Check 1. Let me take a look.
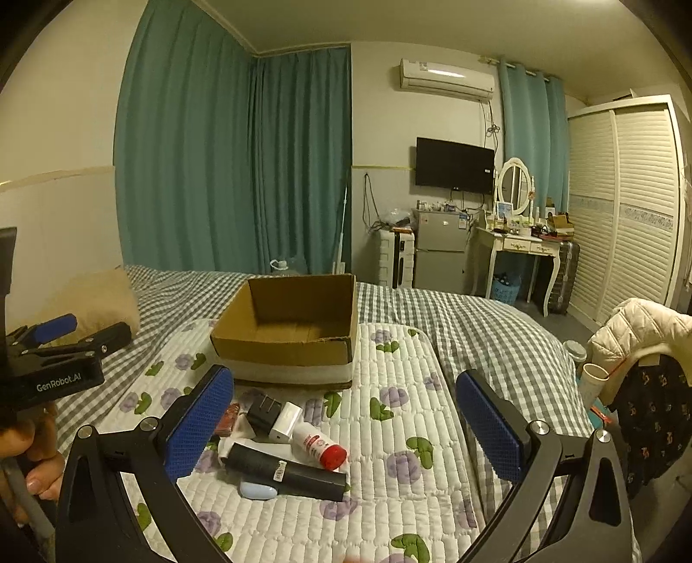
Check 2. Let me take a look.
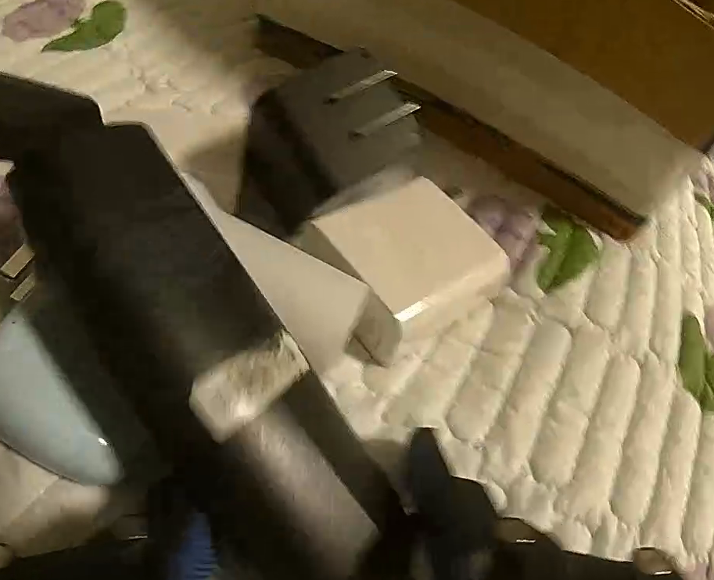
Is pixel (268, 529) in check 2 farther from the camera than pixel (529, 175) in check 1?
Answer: No.
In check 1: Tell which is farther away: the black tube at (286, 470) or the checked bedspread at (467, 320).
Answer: The checked bedspread.
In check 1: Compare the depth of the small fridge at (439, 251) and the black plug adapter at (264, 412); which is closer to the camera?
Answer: The black plug adapter.
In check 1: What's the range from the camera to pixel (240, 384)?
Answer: 42.2 centimetres.
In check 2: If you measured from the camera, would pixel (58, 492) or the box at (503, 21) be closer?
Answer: Pixel (58, 492).
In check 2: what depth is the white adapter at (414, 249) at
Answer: 14.7 centimetres.
